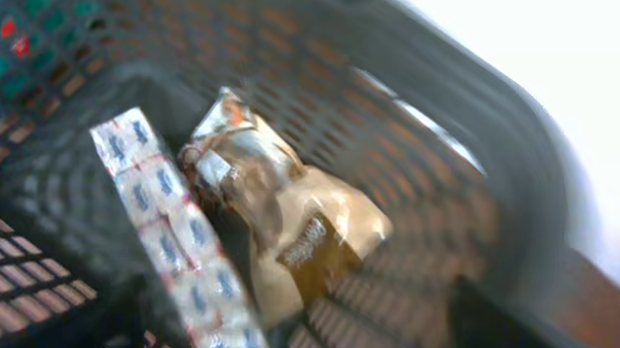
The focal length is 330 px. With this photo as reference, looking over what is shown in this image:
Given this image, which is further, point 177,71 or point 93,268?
point 177,71

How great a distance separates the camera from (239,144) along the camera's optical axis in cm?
35.4

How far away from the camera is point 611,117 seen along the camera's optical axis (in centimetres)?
30.2

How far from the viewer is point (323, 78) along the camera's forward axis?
25.8 cm

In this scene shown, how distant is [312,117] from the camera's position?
1.003 ft

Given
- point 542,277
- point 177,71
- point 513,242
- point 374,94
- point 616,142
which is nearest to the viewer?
point 542,277

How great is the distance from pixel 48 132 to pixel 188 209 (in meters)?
0.209

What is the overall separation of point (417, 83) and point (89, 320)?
0.200 m

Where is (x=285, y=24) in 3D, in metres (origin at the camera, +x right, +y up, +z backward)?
(-0.018, 0.109, -0.238)

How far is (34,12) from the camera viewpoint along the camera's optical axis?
28.0cm

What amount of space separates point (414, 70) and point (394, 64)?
14 millimetres

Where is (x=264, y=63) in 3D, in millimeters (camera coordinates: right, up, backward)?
(-40, 98, -287)

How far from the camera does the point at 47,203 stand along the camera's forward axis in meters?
0.348

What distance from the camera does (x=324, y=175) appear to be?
0.352 meters

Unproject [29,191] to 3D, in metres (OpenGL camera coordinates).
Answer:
(-0.305, -0.019, -0.347)

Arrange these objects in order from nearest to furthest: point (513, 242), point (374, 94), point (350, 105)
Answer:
point (513, 242) < point (374, 94) < point (350, 105)

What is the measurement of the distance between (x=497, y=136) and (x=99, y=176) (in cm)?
38.8

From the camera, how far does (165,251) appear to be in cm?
28.9

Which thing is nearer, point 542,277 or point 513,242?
point 542,277

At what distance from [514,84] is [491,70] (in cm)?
1.5

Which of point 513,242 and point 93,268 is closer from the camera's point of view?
point 513,242

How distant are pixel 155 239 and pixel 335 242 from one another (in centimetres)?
16.7

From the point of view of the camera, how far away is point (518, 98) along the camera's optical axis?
0.176 meters
